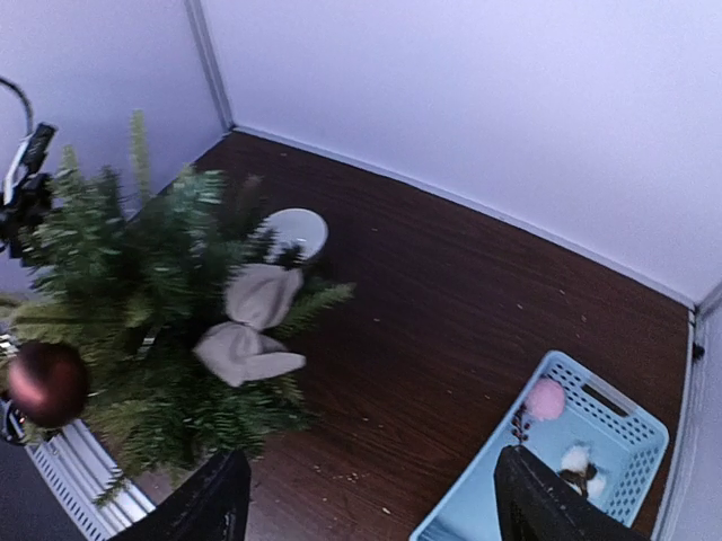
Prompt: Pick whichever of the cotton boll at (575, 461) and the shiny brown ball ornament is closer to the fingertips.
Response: the shiny brown ball ornament

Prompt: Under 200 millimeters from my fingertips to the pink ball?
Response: no

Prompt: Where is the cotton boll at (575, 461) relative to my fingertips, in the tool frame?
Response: right 266 millimeters, down 300 millimeters and forward 203 millimeters

